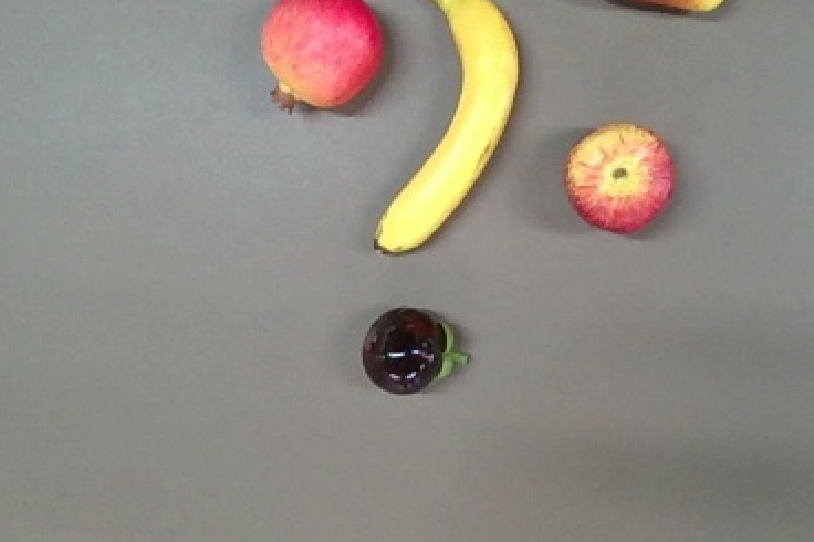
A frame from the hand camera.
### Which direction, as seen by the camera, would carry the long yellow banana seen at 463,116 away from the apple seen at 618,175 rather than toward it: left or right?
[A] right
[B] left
B

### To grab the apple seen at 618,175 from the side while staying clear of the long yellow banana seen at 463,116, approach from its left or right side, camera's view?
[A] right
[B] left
A

